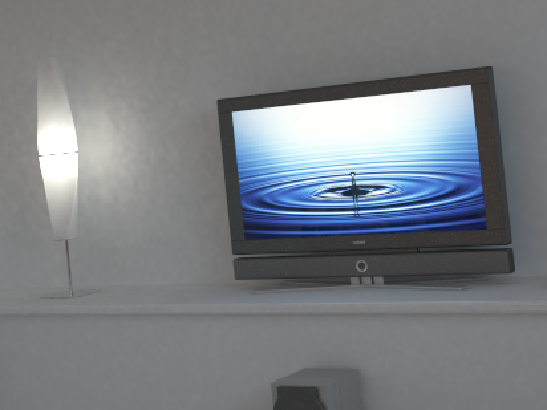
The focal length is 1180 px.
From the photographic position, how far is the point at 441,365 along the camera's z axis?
4831 mm

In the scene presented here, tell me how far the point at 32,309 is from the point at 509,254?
2.34 meters

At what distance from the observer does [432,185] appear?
515cm

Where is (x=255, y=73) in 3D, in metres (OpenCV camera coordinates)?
(-0.09, -0.65, 5.81)

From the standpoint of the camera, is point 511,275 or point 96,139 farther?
point 96,139

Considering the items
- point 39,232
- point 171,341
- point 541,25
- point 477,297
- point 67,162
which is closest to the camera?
point 477,297

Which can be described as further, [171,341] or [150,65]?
[150,65]

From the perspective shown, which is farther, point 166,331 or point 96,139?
point 96,139

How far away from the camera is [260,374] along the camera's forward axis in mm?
5264

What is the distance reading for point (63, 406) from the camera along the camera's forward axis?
19.2ft

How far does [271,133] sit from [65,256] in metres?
1.65

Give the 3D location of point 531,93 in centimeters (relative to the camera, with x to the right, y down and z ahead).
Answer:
(111, -48, 514)

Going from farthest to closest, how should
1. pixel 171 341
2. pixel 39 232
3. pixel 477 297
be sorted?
pixel 39 232
pixel 171 341
pixel 477 297

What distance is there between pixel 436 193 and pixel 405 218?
0.18 m

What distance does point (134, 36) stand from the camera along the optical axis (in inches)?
242

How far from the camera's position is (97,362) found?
5.72m

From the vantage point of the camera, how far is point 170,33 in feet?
19.8

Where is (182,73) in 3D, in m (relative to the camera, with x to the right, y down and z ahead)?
(-0.47, -0.68, 6.03)

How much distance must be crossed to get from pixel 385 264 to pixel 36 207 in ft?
7.43

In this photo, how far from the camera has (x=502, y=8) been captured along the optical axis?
516 centimetres

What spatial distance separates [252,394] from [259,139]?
3.83 feet

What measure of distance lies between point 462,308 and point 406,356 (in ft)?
1.14

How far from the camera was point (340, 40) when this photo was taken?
5.56 meters
